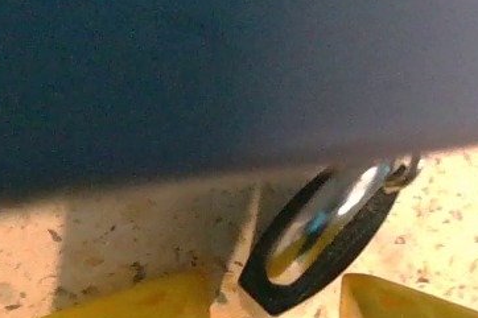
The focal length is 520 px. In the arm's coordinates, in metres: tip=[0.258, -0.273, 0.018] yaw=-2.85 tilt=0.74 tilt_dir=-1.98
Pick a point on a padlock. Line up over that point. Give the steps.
Padlock: pixel (318, 239)
Spot straight below the gripper: (267, 300)
Error right in the picture ≈ 0.002 m
Error up in the picture ≈ 0.013 m
Picture right, in the arm's axes = (cos(yaw), sin(yaw)) = (cos(-2.85), sin(-2.85)) = (-0.958, -0.287)
Picture up, in the arm's axes = (-sin(yaw), cos(yaw)) = (0.287, -0.958)
Move = error right · picture right + error up · picture up = 0.002 · (-0.958, -0.287) + 0.013 · (0.287, -0.958) = (0.002, -0.013) m
New position = tip + move = (0.258, -0.273) + (0.002, -0.013) = (0.260, -0.286) m
Length of the move = √(0.002² + (-0.013)²) = 0.013 m
Lined up to begin with (within 0.02 m)? 0.013 < 0.02, so yes
